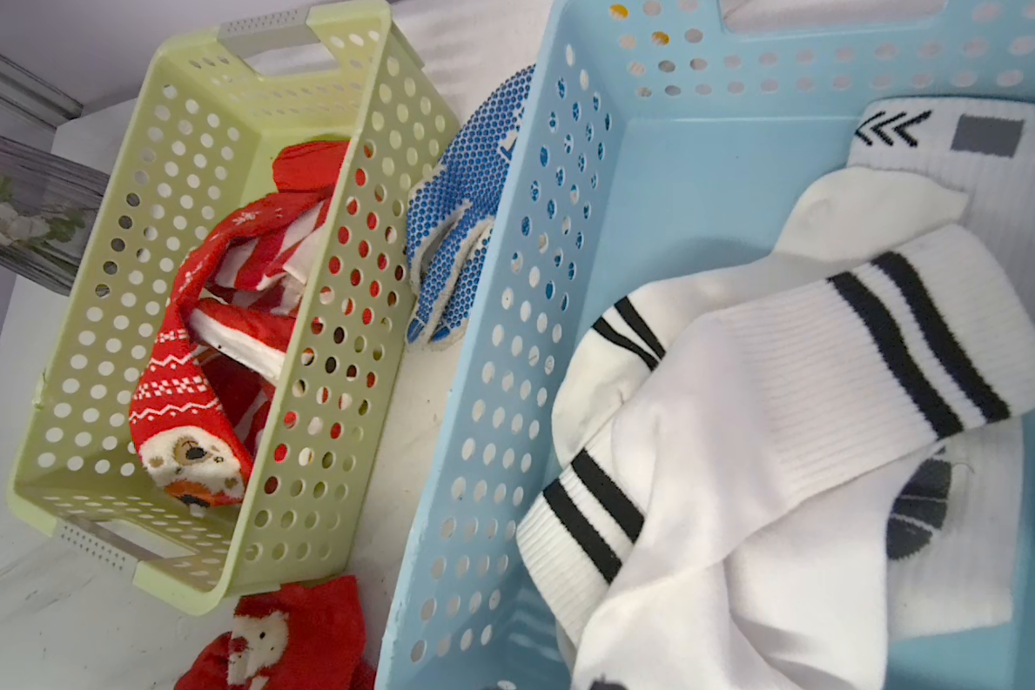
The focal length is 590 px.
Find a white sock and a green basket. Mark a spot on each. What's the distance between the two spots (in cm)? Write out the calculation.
White sock: at (812, 384), depth ≈ 20.5 cm
Green basket: at (215, 123), depth ≈ 42.2 cm
Difference in the image plane ≈ 37.5 cm
Depth difference = 42.2 - 20.5 = 21.7 cm
Total distance = √(difference in the image plane² + depth difference²) = √(37.5² + 21.7²) = 43.3 cm
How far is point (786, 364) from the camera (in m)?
0.210
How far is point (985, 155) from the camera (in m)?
0.228
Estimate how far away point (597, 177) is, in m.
0.292
